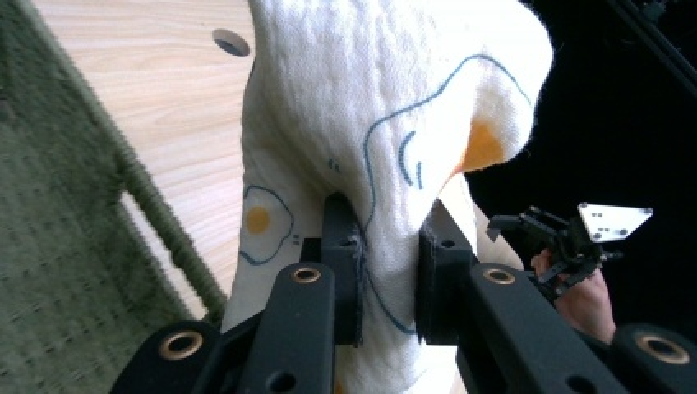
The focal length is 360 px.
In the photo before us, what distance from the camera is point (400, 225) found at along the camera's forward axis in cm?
8.7

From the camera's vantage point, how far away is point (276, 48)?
86 millimetres

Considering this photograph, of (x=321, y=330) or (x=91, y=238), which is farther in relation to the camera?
(x=91, y=238)

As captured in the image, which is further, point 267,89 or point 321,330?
point 267,89

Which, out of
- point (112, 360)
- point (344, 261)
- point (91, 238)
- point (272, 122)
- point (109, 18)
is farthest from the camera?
point (109, 18)

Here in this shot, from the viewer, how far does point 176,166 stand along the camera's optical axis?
12.56 inches

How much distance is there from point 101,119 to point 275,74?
131mm

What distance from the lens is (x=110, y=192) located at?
0.640 feet

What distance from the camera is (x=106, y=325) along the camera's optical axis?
0.22 m

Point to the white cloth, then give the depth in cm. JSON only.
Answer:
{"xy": [387, 105], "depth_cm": 8.4}

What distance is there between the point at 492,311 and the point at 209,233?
28.1cm

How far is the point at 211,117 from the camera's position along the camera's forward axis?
37.3 cm

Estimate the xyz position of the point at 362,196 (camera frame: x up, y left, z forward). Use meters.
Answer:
(0.000, -0.003, 0.089)

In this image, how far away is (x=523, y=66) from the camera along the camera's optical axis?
8.6 centimetres

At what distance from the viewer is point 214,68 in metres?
0.42

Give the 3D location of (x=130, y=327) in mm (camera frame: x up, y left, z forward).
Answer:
(-85, 142, 230)

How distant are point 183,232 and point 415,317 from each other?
0.398ft

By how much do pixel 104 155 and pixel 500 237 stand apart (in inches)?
22.94
